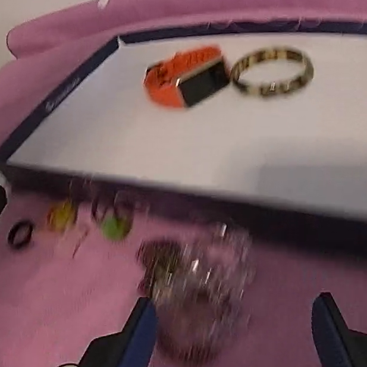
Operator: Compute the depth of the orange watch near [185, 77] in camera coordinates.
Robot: The depth is 0.245 m.
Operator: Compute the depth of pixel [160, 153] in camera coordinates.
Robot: The depth is 0.233 m.
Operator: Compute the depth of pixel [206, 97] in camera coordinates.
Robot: The depth is 0.259 m.
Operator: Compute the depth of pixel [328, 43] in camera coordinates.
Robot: The depth is 0.252 m.
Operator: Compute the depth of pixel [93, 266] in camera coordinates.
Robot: The depth is 0.189 m.
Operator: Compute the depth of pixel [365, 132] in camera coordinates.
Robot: The depth is 0.190 m.
